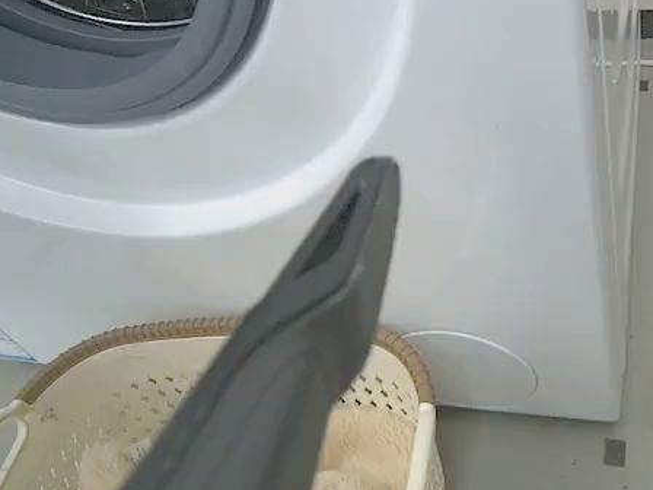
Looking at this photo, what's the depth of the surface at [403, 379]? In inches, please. 19.6 in.
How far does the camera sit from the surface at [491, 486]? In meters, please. 0.560 m.
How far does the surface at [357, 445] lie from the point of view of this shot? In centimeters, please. 54.1 cm.
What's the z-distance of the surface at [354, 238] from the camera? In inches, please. 3.8 in.
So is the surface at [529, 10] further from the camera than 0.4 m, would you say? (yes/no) No.
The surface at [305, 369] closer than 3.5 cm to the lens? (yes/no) No.
